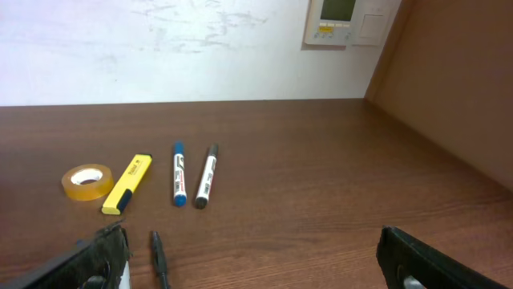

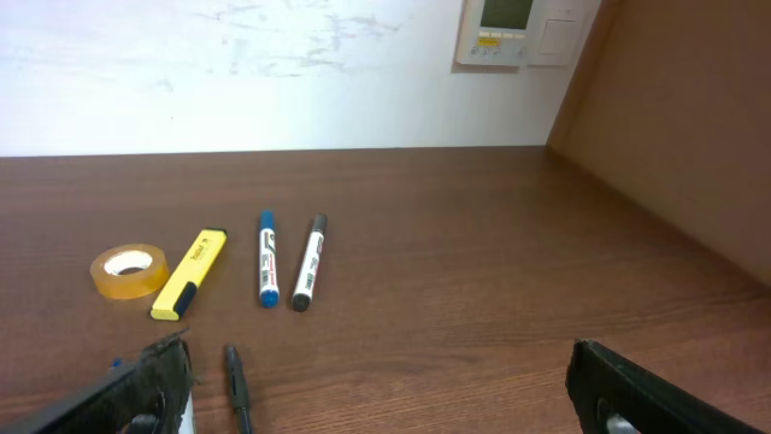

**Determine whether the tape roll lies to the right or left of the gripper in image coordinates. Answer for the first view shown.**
left

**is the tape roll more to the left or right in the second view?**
left

